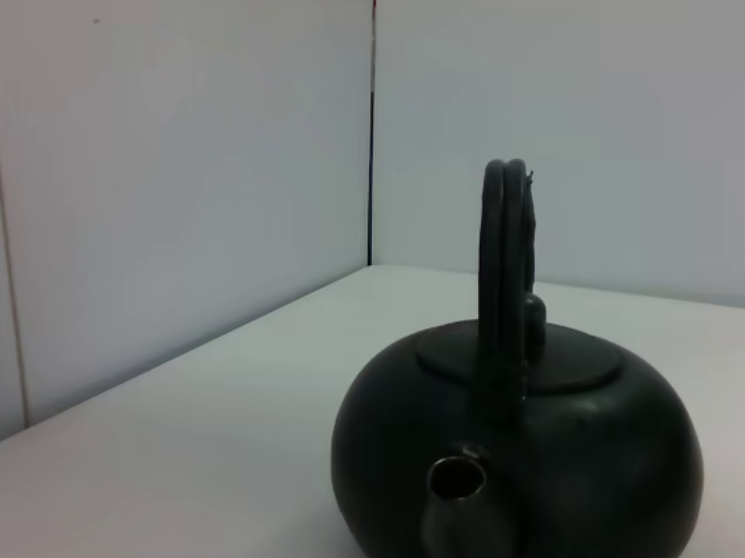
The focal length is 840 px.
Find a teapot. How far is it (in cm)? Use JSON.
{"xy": [517, 464], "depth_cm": 26.5}
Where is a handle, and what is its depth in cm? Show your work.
Pixel: (507, 209)
Opposite edges: (501, 419), (509, 162)
Size in pixels = sqrt((509 - 501)**2 + (419 - 162)**2) = 257 px
Actual size ~ 8.5 cm
Distance from the camera = focal length * actual size / size in pixels = 840 * 8.5 / 257 = 27.8 cm
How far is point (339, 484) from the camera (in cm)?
31.5
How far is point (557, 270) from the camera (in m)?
0.736
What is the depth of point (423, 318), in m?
0.645
